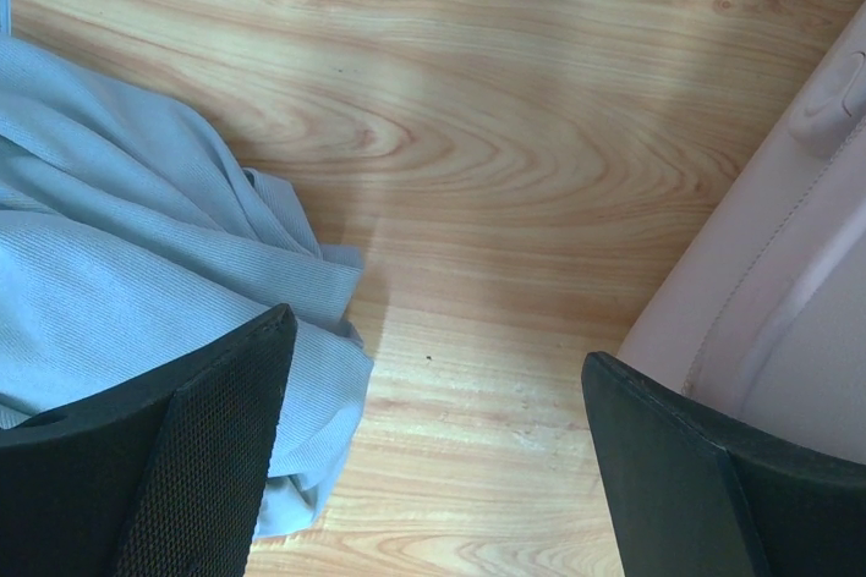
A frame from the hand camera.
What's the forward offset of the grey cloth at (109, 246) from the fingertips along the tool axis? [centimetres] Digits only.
2.5

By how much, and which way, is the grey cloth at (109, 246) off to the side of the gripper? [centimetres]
left by 9.8

